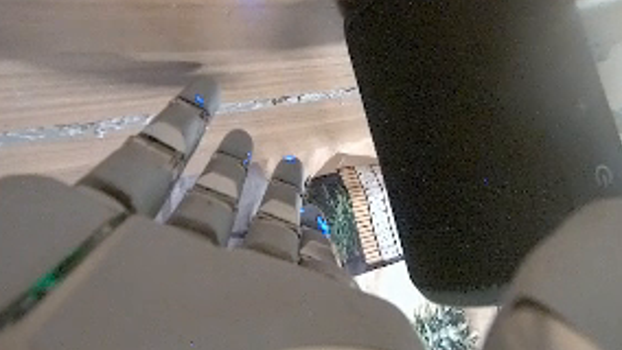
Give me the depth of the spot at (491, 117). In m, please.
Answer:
Approx. 0.141 meters.
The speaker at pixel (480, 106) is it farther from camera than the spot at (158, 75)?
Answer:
No.
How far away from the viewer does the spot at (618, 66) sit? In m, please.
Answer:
Approx. 0.265 meters.
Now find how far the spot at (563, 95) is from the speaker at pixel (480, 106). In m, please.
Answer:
Approx. 0.023 meters.
